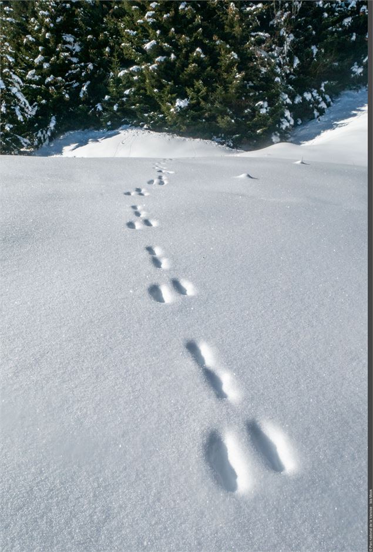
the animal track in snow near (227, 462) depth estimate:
62.2 cm
